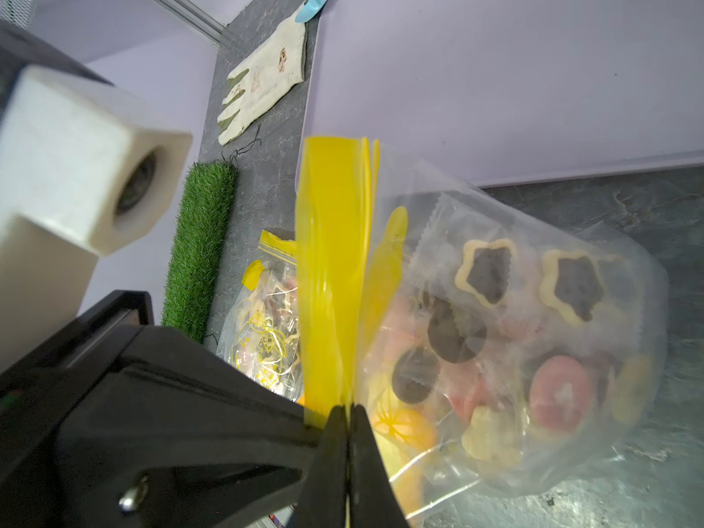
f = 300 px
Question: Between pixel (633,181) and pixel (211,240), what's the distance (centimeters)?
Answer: Around 51.6 centimeters.

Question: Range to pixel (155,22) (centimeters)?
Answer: About 62.4 centimeters.

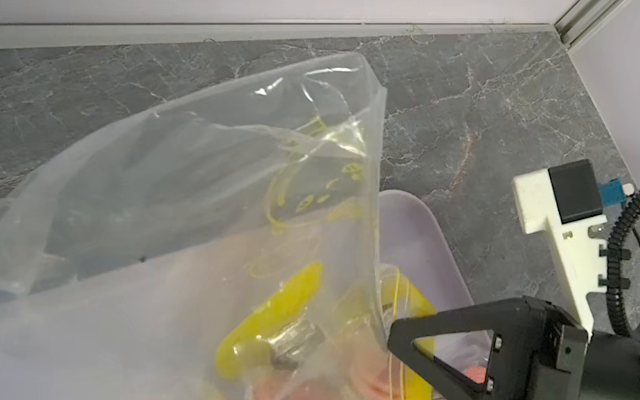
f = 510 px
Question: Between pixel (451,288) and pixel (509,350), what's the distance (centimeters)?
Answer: Around 15.9 centimeters.

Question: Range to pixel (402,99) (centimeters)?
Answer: About 45.8 centimeters.

